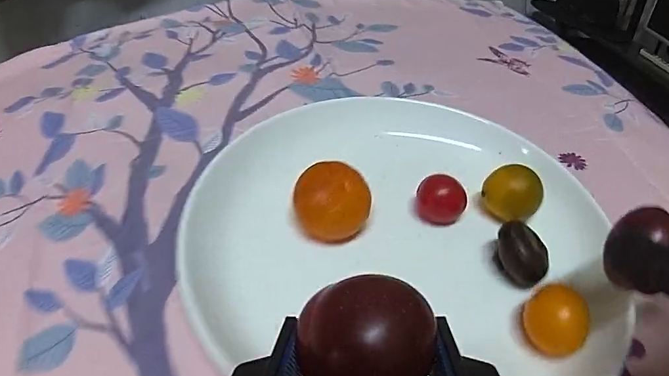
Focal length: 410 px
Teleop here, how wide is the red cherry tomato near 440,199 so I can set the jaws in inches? 1.3 inches
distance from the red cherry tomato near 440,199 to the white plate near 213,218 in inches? 5.1 inches
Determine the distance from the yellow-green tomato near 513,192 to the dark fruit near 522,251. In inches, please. 1.8 inches
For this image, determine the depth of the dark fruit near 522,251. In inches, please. 8.2 inches
